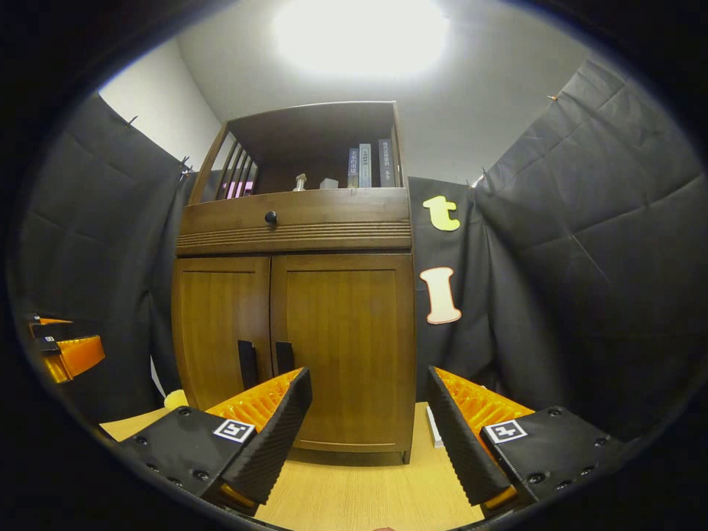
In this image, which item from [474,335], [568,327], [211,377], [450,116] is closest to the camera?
[211,377]

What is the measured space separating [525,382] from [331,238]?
3.244ft

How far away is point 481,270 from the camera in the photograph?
1.159 metres

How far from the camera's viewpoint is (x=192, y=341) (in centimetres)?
43.0

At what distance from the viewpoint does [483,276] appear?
1.143 m

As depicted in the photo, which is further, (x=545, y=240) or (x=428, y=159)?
(x=428, y=159)

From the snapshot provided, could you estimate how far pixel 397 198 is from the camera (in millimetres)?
478

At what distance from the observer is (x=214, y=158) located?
58.3 centimetres

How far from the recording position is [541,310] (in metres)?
0.713

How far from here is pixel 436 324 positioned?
1103 millimetres

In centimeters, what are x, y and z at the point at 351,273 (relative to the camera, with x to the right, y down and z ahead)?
(-0.5, 1.6, 44.1)

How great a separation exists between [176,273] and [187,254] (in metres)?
0.059

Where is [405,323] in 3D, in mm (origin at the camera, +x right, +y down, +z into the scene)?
(93, 121, 416)

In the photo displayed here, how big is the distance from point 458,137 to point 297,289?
1.971 meters

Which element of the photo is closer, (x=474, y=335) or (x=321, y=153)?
(x=321, y=153)

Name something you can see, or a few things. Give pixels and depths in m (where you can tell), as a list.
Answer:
- pale wooden floor (355, 494)
- brown wooden double-door shoe cabinet (296, 295): 0.440 m

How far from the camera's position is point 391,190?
48.4cm

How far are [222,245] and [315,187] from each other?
0.509 m
